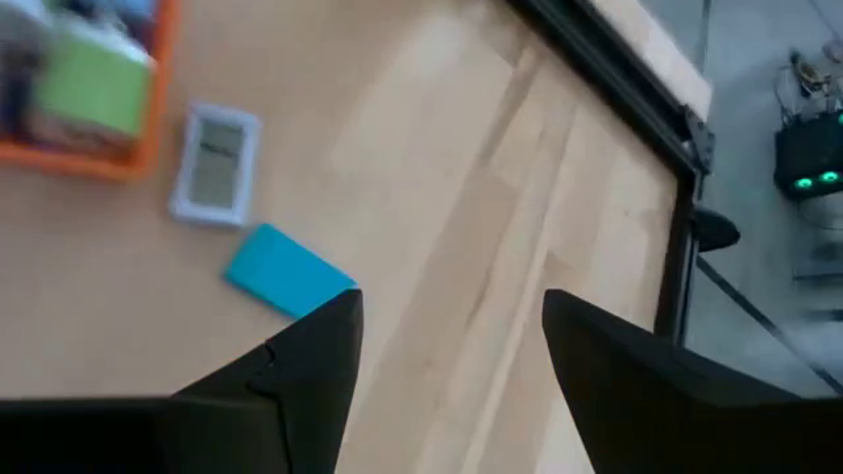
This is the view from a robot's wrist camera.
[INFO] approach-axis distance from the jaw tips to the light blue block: 4.3in.
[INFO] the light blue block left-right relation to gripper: Left.
